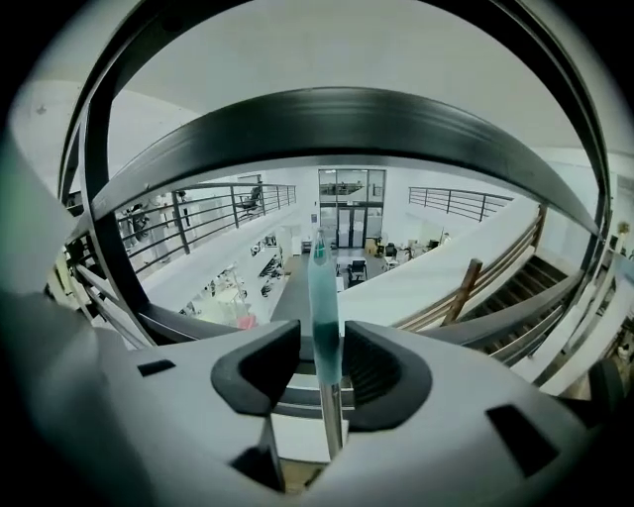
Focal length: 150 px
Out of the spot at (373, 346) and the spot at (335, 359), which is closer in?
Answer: The spot at (373, 346), by the look of it.
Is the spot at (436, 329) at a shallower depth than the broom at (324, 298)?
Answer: No
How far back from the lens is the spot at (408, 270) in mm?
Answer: Around 1844 mm.
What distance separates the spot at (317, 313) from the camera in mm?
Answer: I'd estimate 98 mm.
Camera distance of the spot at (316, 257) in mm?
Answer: Around 100 mm.
